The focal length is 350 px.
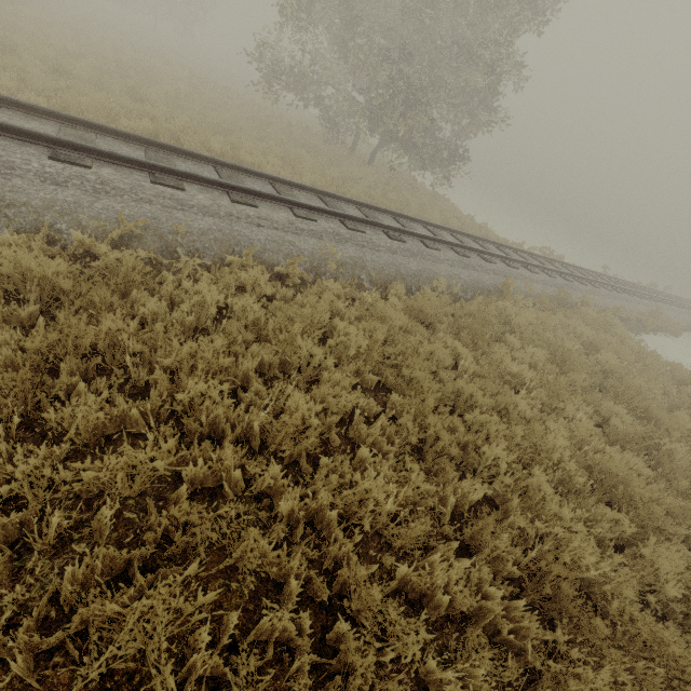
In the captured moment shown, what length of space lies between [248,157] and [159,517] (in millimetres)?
11116

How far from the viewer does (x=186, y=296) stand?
4.58 meters

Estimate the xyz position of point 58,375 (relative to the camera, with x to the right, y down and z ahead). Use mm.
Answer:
(-2850, 295, 3436)

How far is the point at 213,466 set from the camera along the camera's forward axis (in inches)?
119

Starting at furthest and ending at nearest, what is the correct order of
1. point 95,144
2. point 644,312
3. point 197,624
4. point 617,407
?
point 644,312
point 617,407
point 95,144
point 197,624

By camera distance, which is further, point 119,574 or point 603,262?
point 603,262

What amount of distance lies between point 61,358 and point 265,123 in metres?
19.1

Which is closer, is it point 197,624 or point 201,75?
point 197,624

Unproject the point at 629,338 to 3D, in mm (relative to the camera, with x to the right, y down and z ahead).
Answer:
(10261, -253, 12461)

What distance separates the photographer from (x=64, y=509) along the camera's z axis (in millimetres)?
2621

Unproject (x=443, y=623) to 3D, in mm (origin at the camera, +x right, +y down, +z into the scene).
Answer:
(853, 2428, 3018)

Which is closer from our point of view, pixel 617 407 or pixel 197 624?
pixel 197 624

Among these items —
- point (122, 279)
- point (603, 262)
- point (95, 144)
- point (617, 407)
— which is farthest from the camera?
point (603, 262)

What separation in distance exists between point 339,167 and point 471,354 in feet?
44.5

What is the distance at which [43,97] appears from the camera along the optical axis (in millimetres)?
8555

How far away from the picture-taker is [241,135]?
1343cm

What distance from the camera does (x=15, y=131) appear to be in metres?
5.30

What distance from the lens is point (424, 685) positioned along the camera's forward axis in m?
2.63

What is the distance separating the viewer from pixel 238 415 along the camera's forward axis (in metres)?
3.54

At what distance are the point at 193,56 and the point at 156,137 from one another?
31.7 metres

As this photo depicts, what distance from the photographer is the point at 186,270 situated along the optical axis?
5055mm

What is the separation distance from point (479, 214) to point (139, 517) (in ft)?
105

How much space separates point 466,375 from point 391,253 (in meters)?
4.13
